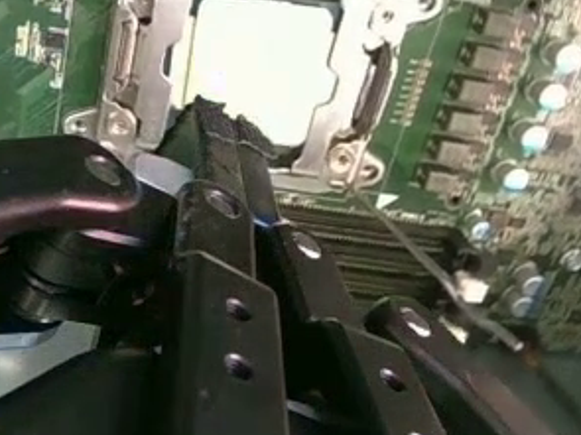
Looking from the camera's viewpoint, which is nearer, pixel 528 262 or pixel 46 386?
pixel 46 386

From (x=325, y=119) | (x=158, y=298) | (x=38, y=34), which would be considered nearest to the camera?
(x=158, y=298)

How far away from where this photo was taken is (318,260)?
0.13 m

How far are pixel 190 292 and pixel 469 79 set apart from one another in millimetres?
173

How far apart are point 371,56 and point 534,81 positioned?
0.173 ft

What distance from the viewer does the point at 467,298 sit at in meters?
0.27

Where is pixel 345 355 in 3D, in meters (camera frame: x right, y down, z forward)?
(0.006, 0.017, 0.098)

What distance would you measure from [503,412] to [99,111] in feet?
0.51

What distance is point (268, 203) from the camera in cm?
14.1

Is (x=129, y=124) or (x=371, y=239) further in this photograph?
(x=371, y=239)

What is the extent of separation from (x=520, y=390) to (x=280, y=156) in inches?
4.75

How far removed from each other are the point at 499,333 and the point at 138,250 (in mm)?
214

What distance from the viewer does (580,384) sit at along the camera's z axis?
0.986 ft

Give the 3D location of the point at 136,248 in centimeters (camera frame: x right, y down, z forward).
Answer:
(-2.2, 0.5, 11.1)

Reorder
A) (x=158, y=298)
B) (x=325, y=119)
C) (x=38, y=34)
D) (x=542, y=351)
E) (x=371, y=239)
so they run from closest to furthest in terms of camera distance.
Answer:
(x=158, y=298) < (x=38, y=34) < (x=325, y=119) < (x=371, y=239) < (x=542, y=351)

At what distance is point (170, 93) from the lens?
8.89 inches

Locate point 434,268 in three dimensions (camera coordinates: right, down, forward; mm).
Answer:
(47, 17, 275)

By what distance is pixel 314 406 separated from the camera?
9.7cm

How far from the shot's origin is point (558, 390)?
0.958 feet

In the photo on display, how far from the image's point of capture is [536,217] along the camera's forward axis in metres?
0.28

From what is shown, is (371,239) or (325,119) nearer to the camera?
(325,119)

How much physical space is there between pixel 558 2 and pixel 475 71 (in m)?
0.03

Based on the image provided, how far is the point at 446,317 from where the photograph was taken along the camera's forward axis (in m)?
0.28
